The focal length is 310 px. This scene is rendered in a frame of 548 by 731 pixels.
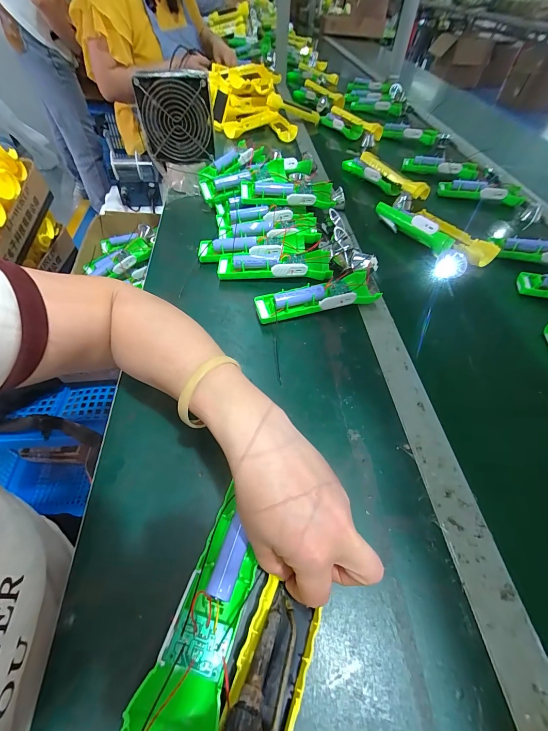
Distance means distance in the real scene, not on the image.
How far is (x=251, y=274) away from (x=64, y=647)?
16.52 inches

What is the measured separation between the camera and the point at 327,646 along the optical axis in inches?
8.53

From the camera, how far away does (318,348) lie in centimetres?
38.8

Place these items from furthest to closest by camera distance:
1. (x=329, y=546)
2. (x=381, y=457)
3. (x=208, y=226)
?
(x=208, y=226), (x=381, y=457), (x=329, y=546)

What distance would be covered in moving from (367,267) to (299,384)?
0.22m

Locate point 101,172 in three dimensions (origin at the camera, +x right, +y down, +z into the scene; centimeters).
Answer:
(-96.6, -108.1, 174.0)

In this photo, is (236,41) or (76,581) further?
(236,41)

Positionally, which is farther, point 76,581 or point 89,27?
point 89,27

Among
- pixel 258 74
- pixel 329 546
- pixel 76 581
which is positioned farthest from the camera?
pixel 258 74

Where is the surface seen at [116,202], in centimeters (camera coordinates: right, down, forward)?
(-50.5, -52.3, 99.7)

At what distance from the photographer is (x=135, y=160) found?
34.17 inches

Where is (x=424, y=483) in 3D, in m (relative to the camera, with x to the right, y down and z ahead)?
(0.140, 0.110, 0.290)

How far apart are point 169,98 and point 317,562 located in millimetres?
701

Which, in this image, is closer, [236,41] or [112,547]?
[112,547]

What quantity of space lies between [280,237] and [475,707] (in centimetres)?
52.7

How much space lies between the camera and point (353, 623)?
8.85 inches

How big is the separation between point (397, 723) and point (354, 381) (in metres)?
0.26

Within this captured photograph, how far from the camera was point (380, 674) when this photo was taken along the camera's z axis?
208 mm

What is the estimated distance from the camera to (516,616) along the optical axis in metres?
0.23

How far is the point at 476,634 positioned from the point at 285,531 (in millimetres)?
177

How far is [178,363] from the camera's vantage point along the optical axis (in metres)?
0.27

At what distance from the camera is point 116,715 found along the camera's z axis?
192 mm

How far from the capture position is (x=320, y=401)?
0.34 metres
